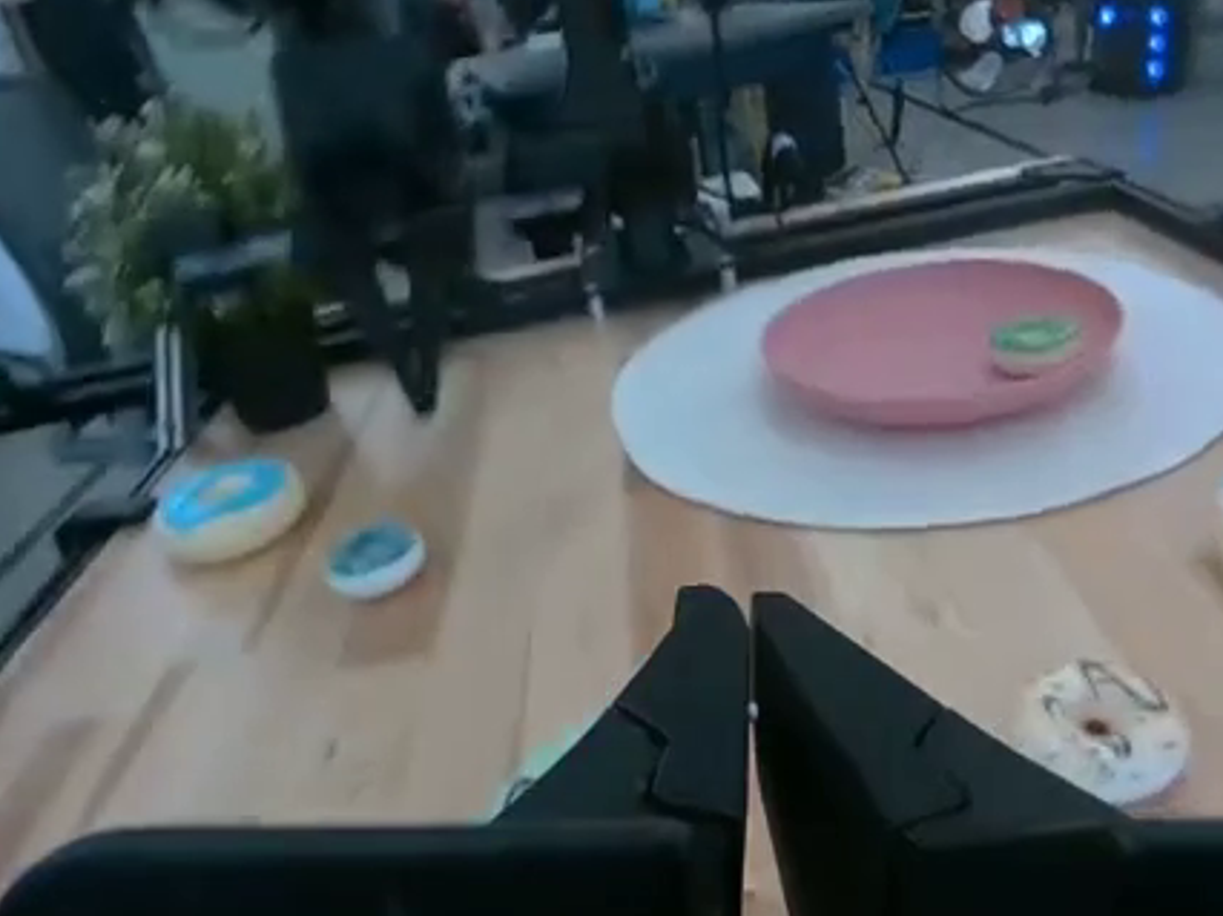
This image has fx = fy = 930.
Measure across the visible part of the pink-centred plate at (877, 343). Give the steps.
True size ≈ 18.8 cm
Opposite edges: (771, 368), (1120, 318)
Size in the image = √((1120 − 771)² + (368 − 318)²) = 353 px
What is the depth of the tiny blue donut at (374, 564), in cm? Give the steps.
True size ≈ 4.5 cm
Opposite edges: (332, 582), (419, 538)
Size in the image = √((419 − 332)² + (582 − 538)²) = 97 px
Distance from the camera = focal length × true size / size in the image = 930 × 4.5 / 97 = 43.1 cm
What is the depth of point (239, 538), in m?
0.501
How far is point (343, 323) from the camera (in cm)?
76.8
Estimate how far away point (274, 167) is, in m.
0.581
